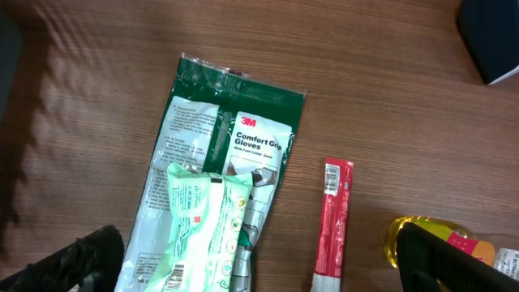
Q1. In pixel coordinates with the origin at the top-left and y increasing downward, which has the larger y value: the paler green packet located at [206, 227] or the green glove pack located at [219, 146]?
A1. the paler green packet

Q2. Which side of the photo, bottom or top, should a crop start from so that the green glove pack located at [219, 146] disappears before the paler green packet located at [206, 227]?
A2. top

